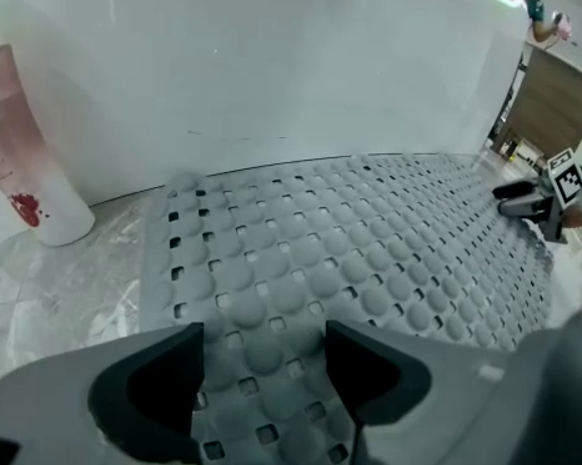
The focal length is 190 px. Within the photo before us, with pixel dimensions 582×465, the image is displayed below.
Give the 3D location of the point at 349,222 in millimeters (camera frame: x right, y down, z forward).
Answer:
(58, -10, 186)

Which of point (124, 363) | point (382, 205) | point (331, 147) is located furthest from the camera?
point (331, 147)

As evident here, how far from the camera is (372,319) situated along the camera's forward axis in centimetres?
12.7

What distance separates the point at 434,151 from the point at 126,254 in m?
0.602

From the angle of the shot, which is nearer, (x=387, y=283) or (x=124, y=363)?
(x=124, y=363)

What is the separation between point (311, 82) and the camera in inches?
6.86

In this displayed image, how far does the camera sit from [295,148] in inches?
9.15

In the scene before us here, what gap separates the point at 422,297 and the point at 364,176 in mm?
170

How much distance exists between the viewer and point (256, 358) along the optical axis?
99 millimetres

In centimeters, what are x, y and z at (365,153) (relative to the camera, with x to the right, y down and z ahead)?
(12.7, -13.1, 29.9)

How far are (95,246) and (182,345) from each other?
0.493ft

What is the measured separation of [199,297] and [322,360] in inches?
3.58

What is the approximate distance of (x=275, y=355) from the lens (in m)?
0.102

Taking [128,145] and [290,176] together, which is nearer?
[128,145]

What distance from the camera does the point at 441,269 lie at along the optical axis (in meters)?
0.168

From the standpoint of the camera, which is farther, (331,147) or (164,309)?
(331,147)

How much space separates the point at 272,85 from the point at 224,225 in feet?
0.486

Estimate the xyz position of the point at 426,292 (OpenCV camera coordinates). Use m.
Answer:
(0.121, 0.053, 0.148)

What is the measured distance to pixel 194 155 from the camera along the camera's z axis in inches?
6.92

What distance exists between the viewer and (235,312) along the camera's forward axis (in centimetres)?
11.5

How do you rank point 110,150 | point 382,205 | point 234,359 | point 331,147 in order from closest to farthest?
point 234,359, point 110,150, point 382,205, point 331,147

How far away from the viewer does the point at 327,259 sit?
0.506 ft
